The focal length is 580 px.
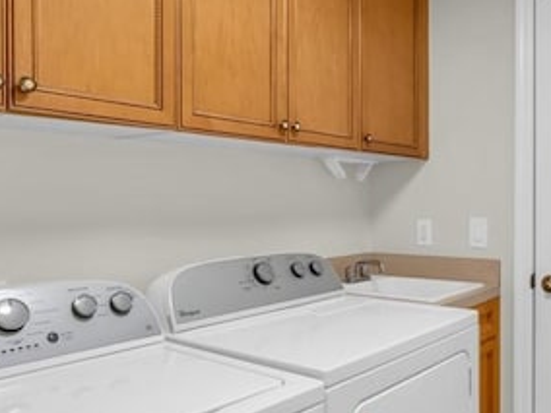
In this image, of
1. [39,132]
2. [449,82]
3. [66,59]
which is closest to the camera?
[66,59]

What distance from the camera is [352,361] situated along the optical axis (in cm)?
123

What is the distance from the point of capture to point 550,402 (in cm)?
216

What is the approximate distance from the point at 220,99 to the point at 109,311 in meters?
0.62

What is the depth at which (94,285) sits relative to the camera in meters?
1.45

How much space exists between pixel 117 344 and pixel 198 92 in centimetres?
67

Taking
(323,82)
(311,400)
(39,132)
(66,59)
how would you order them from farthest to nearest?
(323,82)
(39,132)
(66,59)
(311,400)

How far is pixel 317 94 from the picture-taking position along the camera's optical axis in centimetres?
196

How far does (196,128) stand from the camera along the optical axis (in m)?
1.58

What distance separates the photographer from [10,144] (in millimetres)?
1604

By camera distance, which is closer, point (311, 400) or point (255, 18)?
point (311, 400)

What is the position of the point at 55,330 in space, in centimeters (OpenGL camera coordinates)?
(-46, -27, -133)

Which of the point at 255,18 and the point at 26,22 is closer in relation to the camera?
the point at 26,22

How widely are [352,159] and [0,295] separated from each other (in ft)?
5.03

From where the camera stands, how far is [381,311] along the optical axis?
69.9 inches

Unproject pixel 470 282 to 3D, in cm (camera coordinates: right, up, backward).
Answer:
(83, -32, -236)

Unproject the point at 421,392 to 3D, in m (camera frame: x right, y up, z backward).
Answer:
(0.38, -0.48, -1.44)

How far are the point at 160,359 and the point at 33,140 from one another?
0.70 meters

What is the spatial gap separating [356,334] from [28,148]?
0.98 m

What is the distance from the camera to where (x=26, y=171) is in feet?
5.33

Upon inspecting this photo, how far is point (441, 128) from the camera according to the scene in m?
2.48

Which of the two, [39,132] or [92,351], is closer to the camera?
[92,351]

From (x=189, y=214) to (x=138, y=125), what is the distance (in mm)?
562
